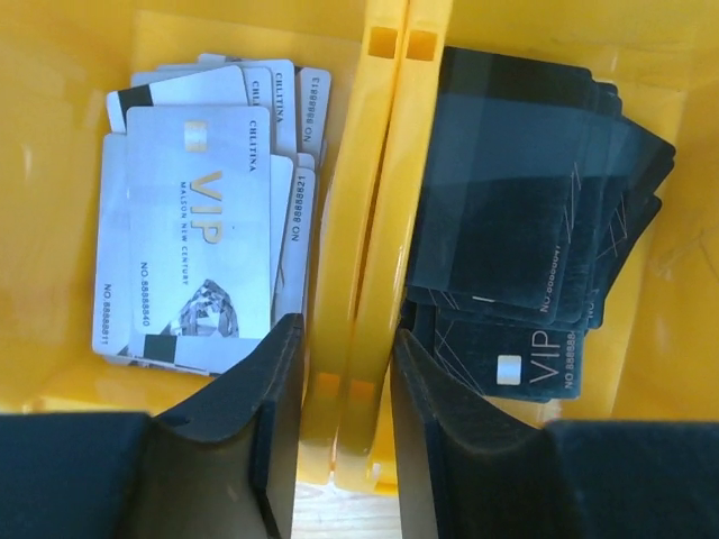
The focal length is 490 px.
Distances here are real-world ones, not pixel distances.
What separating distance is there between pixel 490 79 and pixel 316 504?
188 mm

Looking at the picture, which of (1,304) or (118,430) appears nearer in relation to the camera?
(118,430)

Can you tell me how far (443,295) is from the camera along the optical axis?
0.174m

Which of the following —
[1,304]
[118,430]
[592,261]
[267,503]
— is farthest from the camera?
[592,261]

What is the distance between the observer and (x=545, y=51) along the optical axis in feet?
0.558

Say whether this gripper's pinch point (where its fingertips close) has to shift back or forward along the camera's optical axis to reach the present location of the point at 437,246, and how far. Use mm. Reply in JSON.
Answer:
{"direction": "forward", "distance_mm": 22}

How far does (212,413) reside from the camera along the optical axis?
7.8 cm

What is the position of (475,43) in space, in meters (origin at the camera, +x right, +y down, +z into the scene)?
(0.041, -0.079, 0.170)

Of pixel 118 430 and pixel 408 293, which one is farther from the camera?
pixel 408 293

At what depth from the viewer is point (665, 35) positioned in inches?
6.07

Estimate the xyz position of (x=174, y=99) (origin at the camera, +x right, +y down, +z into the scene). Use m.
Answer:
(-0.067, -0.062, 0.175)

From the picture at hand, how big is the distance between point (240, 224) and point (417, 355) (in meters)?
0.093

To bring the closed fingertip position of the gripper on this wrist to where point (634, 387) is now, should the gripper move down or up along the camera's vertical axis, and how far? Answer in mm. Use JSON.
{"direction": "down", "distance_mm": 26}

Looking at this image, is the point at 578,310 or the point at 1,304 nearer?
the point at 1,304

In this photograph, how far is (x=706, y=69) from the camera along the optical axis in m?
0.167

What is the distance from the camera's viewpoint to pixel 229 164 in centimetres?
17.4

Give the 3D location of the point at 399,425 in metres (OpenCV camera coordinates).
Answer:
(0.009, 0.034, 0.106)

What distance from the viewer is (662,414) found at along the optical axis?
0.170 meters

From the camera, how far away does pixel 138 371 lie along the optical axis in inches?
7.42

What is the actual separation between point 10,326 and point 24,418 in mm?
150

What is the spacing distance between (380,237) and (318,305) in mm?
23

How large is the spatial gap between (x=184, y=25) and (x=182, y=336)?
12.2 centimetres

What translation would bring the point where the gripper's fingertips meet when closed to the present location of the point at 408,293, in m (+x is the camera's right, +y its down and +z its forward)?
(0.020, -0.011, 0.027)

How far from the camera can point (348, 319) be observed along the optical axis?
0.122 m

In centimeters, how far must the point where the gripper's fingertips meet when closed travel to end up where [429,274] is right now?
4.0

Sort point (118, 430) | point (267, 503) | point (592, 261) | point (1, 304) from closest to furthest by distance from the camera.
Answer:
point (118, 430)
point (267, 503)
point (1, 304)
point (592, 261)

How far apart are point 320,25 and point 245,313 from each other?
112mm
